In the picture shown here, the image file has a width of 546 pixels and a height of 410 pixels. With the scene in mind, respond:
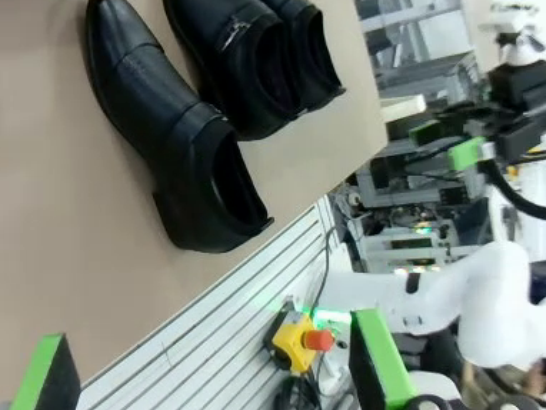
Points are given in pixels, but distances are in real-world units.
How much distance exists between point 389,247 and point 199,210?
2.48 metres

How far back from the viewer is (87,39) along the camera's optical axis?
44.5 centimetres

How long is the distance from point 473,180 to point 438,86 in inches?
19.13

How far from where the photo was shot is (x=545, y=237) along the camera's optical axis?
269.3 cm

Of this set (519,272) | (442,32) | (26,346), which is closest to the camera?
(26,346)

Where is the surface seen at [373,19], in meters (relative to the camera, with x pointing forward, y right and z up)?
(2.556, 0.542, 0.955)

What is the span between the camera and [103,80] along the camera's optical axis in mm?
442

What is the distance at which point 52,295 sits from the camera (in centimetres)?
39.7

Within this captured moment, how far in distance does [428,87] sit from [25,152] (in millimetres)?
2352

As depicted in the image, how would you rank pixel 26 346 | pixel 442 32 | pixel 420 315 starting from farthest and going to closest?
pixel 442 32 > pixel 420 315 > pixel 26 346

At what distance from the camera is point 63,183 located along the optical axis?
41.6 cm

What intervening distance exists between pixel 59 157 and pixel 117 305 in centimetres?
14.5

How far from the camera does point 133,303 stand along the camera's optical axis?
0.47 meters

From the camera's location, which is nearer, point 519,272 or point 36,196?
point 36,196

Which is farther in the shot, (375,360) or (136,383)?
(136,383)

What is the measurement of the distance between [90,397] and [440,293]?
59.2 cm

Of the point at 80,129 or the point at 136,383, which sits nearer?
the point at 80,129

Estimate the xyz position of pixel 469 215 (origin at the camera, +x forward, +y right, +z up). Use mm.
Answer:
(2681, 1067, -58)

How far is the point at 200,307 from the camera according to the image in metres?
0.74

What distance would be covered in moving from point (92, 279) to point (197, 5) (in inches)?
12.09

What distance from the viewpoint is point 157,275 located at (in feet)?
1.64

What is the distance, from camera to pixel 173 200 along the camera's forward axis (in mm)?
483

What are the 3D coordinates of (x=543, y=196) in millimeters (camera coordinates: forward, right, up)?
(2605, 1501, 37)
